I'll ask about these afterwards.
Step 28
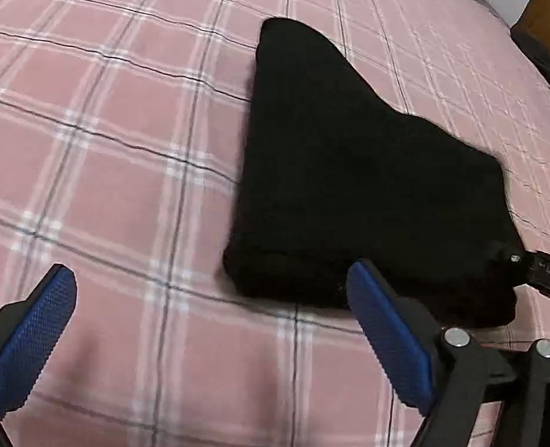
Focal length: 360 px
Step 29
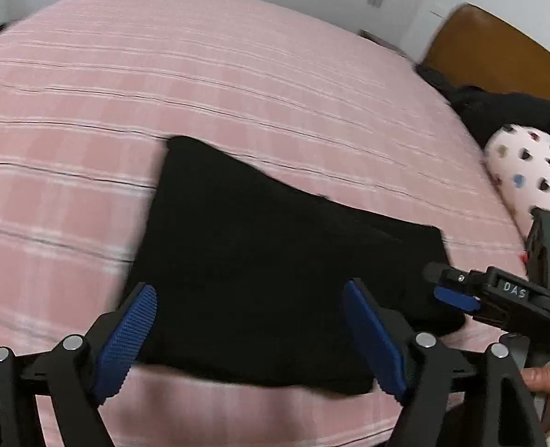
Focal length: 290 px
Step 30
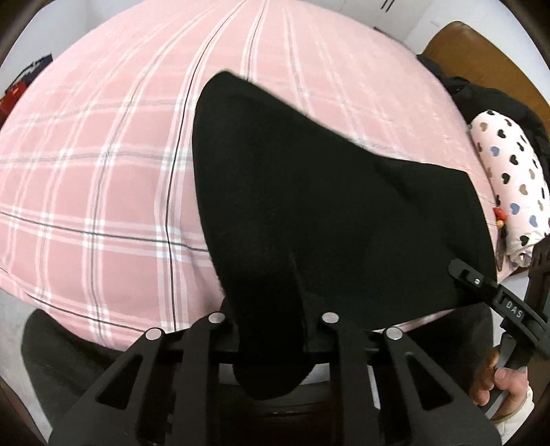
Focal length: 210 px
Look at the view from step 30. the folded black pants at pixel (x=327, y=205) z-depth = 20 centimetres
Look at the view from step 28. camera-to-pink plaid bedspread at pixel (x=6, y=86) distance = 21 centimetres
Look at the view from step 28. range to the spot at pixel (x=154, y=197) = 23 centimetres
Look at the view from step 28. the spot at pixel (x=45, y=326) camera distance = 9 centimetres
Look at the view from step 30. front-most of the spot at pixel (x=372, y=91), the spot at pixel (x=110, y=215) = The spot at pixel (x=110, y=215)
